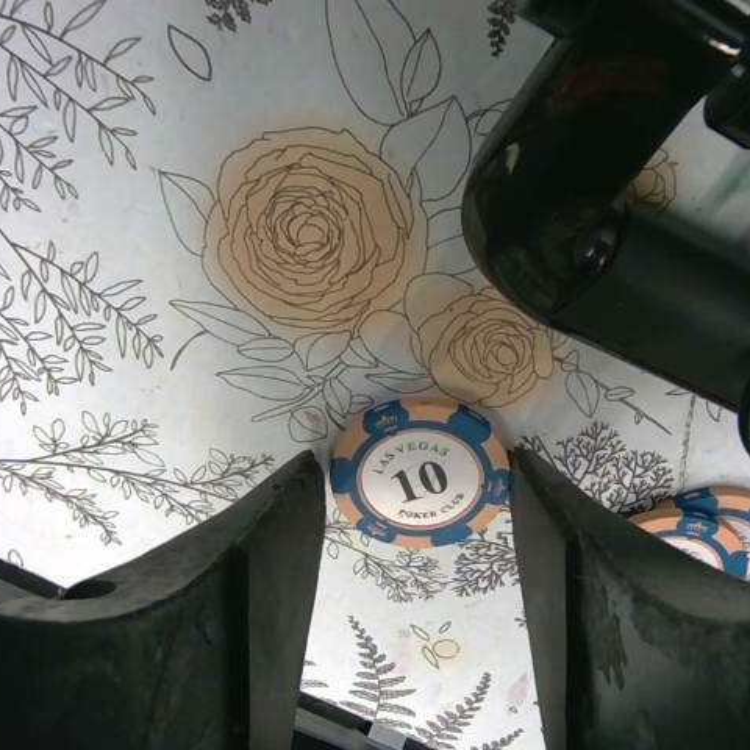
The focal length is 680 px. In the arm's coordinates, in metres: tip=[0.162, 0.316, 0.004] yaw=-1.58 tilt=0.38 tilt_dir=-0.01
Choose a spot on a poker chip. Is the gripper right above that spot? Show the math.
Poker chip: pixel (421, 464)
Where the gripper would land: (416, 465)
Gap right in the picture ≈ 0.001 m
Gap up in the picture ≈ 0.004 m
Picture right, in the arm's axes = (cos(yaw), sin(yaw)) = (cos(-1.58), sin(-1.58)) = (-0.009, -1.000)
Picture up, in the arm's axes = (-sin(yaw), cos(yaw)) = (1.000, -0.009)
Move = gap right · picture right + gap up · picture up = 0.001 · (-0.009, -1.000) + 0.004 · (1.000, -0.009) = (0.004, -0.001) m
New position = tip + move = (0.162, 0.316) + (0.004, -0.001) = (0.166, 0.315) m
Length of the move = √(0.004² + (-0.001)²) = 0.004 m
Lined up (within 0.02 m)? 0.004 < 0.02, so yes
